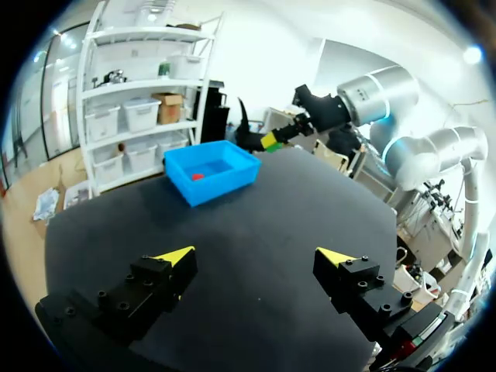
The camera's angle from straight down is 56 deg.
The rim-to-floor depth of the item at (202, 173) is 6.7 cm.
